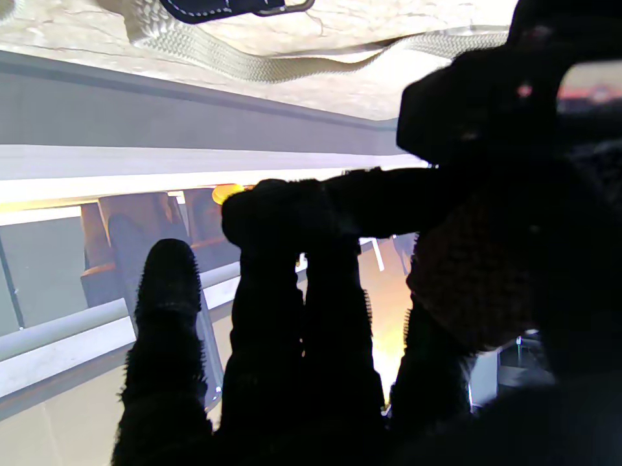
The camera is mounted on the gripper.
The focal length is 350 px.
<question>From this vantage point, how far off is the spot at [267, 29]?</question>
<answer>328 mm.</answer>
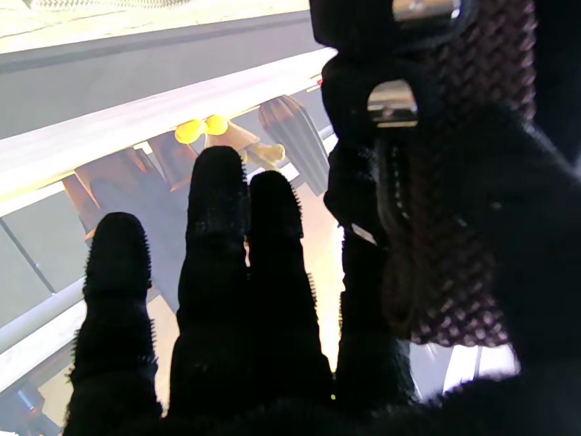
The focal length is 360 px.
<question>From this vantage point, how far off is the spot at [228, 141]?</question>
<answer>530 mm.</answer>
